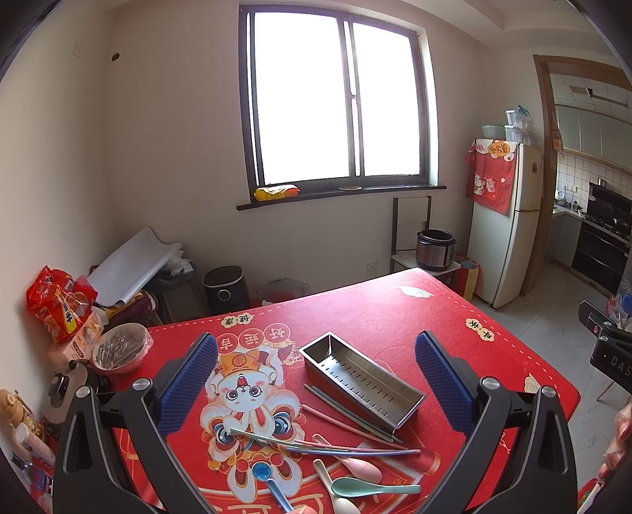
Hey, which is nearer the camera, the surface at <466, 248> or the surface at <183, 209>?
surface at <183, 209>
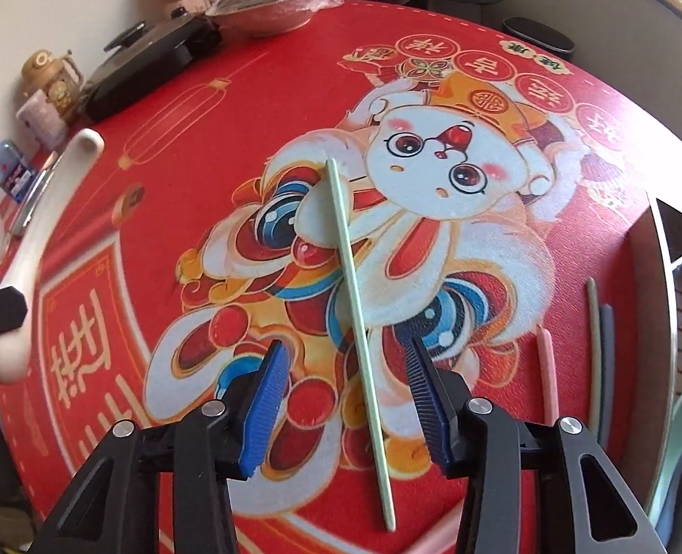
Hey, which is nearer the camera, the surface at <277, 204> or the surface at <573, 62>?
surface at <277, 204>
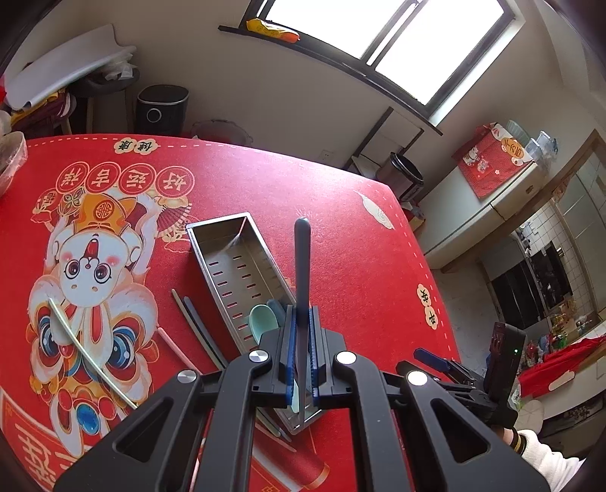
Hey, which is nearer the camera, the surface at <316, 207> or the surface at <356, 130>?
surface at <316, 207>
